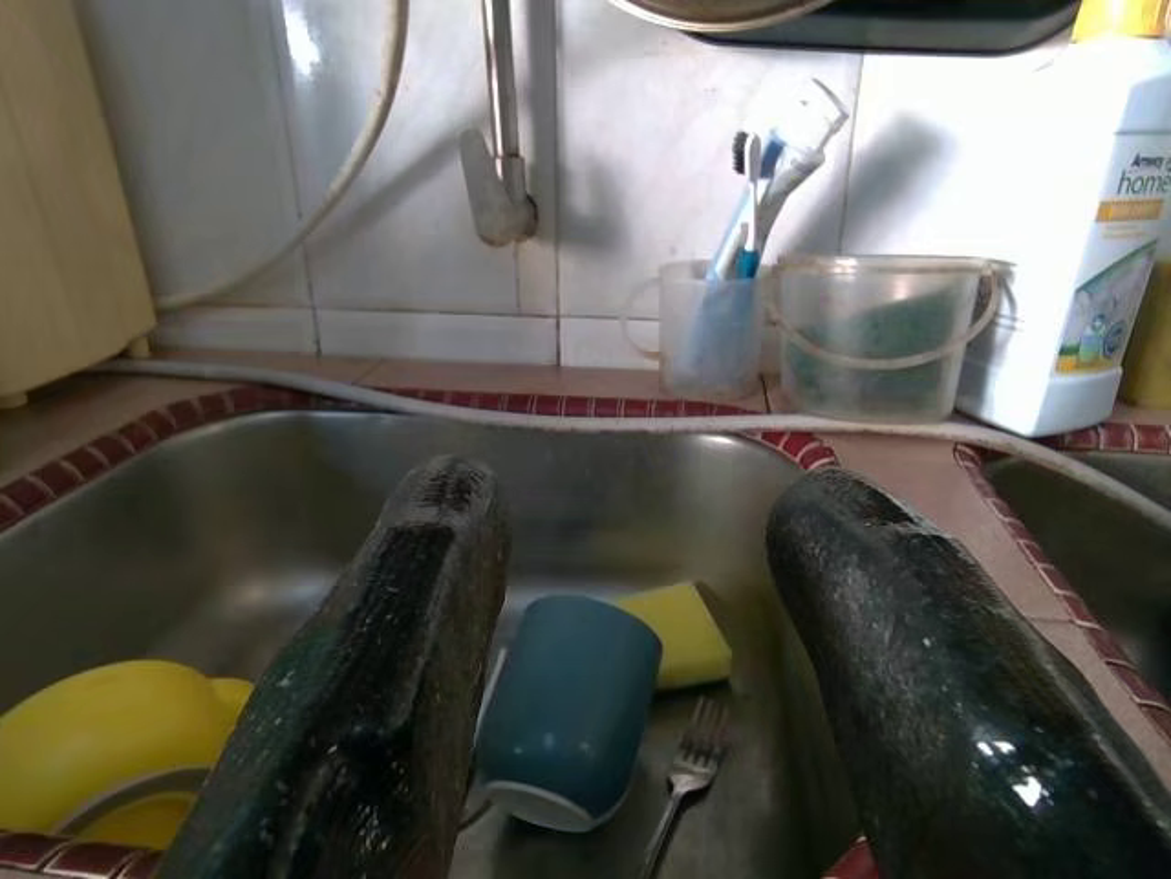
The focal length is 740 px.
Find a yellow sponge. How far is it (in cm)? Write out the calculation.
Pixel: (676, 630)
Edge pixels: (654, 587), (701, 683)
Size in pixels = √((701 - 654)² + (683 - 587)²) = 107 px
Actual size ≈ 7.1 cm
Depth = focal length · actual size / size in pixels = 740 · 7.1 / 107 = 49.1 cm
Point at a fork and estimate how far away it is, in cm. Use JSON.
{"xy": [687, 779], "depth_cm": 38.6}
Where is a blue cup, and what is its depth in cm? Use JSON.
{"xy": [562, 713], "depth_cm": 34.8}
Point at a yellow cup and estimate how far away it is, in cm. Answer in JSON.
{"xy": [103, 742], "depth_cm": 29.9}
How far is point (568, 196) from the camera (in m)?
0.502
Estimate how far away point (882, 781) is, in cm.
6.8
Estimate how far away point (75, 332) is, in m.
0.464
